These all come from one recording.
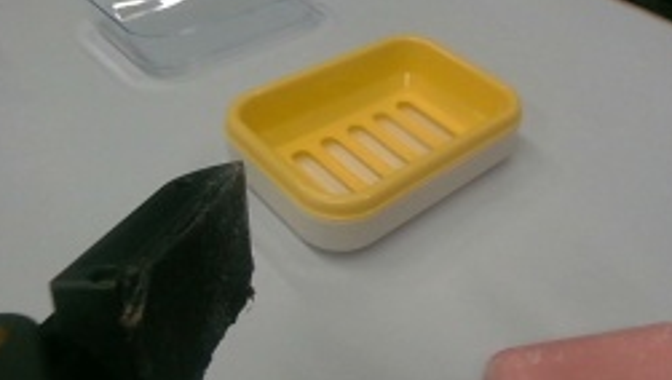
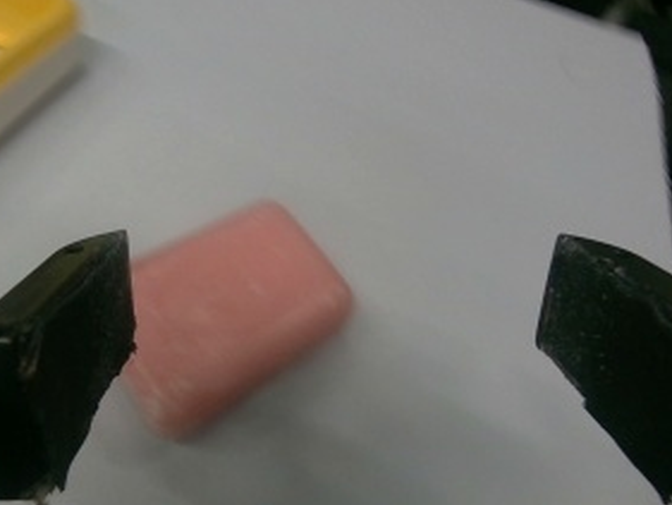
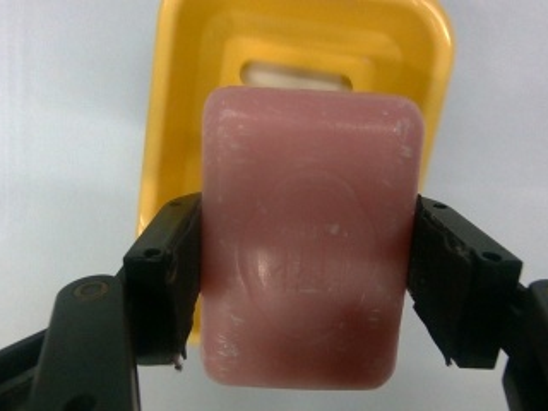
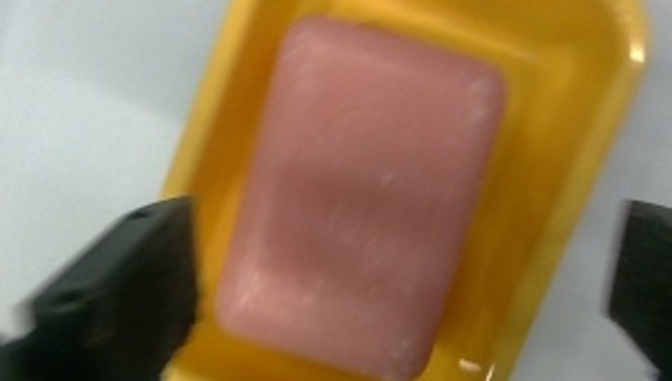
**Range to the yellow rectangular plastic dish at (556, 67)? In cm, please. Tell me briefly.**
14 cm from the camera.

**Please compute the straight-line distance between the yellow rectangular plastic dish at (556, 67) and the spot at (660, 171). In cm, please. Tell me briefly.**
Around 5 cm, point to point.

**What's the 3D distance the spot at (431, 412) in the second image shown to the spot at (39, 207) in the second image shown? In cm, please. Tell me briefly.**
approx 17 cm

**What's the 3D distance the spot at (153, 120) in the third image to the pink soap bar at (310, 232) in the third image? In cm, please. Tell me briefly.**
Roughly 7 cm in a straight line.

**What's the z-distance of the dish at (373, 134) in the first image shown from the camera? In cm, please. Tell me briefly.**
I'd estimate 30 cm.

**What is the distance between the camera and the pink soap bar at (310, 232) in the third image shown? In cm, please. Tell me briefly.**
Depth: 9 cm.

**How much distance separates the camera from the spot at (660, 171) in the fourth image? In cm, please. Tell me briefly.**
It's about 15 cm away.

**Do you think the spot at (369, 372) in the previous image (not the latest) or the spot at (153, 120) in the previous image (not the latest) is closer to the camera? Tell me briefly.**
The closer one is the spot at (369, 372) in the previous image (not the latest).

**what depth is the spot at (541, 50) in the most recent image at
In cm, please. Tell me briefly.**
About 14 cm.

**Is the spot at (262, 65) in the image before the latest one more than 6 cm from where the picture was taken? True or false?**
true

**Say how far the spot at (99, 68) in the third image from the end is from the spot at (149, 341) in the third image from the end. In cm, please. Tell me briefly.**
My estimate is 16 cm.

